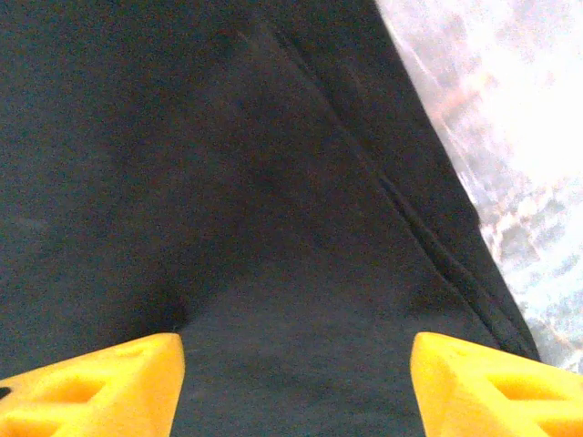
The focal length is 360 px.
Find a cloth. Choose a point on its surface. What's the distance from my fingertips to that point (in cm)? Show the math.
Where the fingertips would meet: pixel (296, 349), depth ≈ 9.3 cm
Cloth: pixel (230, 175), depth ≈ 9.7 cm
Forward = object depth - fingertip depth = 9.7 - 9.3 = 0.4 cm
Right of the fingertips ≈ -1.8 cm
Down from the fingertips ≈ -4.6 cm
Distance = √(forward² + right² + down²) = √(0.4² + (-1.8)² + (-4.6)²) = 5.0 cm
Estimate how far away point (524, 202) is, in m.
0.101
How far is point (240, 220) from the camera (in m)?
0.101
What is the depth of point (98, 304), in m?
0.111
